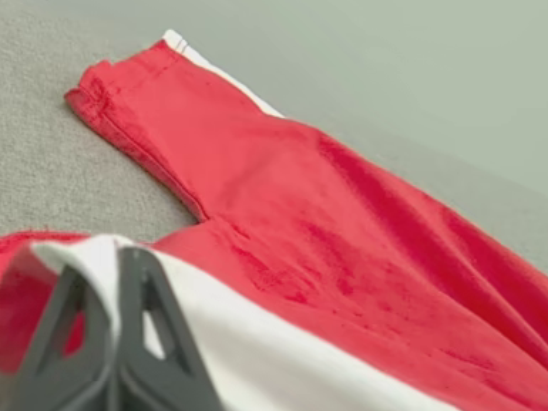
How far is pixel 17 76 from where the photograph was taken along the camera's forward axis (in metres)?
0.31

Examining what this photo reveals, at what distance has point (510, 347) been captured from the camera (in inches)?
13.24

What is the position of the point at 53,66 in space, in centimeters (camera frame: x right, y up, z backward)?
(-11.1, 7.2, -34.4)

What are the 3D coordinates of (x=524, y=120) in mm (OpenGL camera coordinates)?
(354, 124, -1144)

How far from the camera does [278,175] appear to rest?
0.33 m

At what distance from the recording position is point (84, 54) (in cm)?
37.7

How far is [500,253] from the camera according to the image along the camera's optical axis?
15.49 inches

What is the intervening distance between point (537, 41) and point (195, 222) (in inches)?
34.12

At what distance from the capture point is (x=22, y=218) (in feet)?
0.78

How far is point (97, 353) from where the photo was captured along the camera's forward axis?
0.260 feet

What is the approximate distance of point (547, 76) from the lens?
110.1 centimetres

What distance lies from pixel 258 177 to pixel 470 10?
2.397 feet

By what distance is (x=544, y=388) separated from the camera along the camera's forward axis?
1.096ft

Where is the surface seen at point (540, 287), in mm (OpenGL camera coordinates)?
(129, -42, -391)

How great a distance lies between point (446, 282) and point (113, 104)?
7.34 inches

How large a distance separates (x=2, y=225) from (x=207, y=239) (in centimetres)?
8.0
